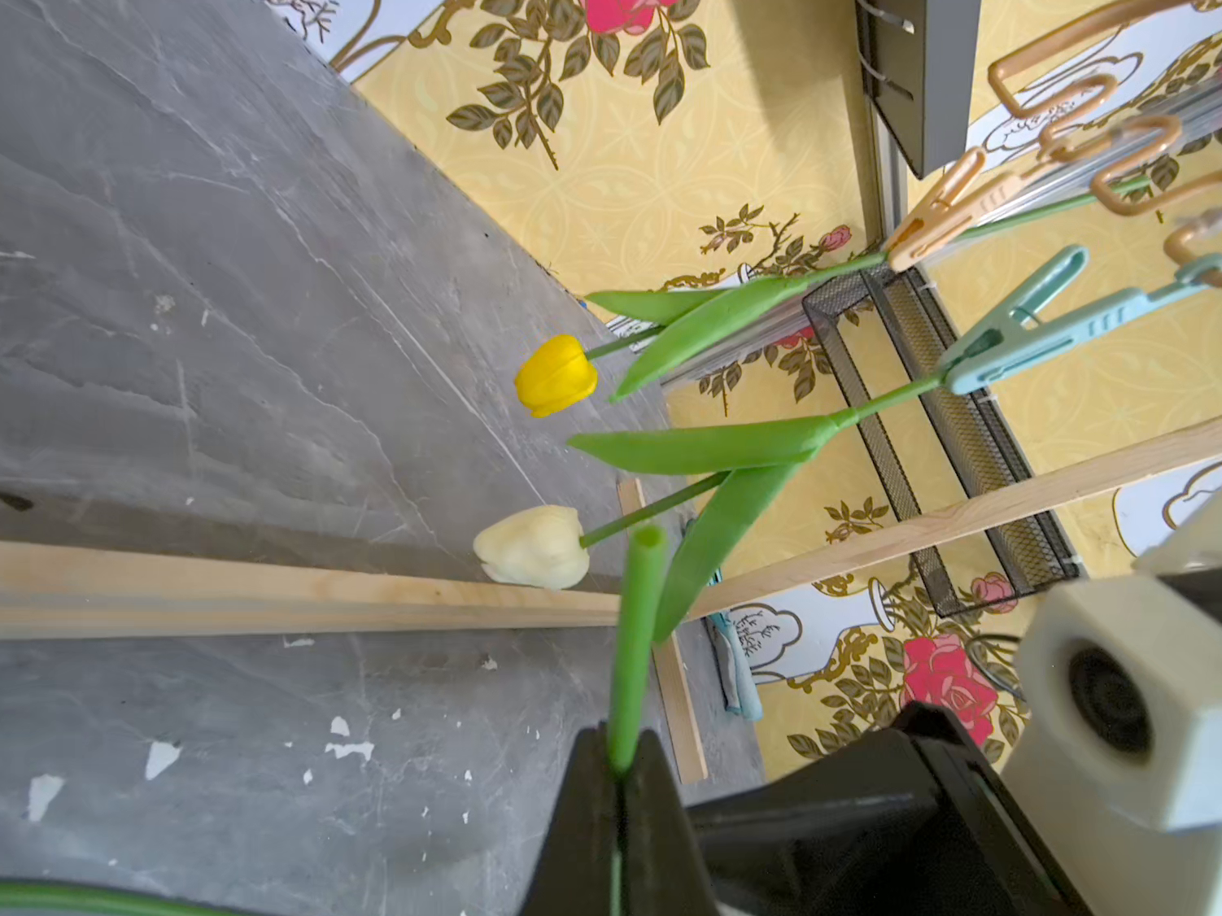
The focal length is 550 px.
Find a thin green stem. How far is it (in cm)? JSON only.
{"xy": [635, 644], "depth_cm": 7.3}
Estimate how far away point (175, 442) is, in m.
0.220
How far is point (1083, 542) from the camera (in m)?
0.648
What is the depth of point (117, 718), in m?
0.175
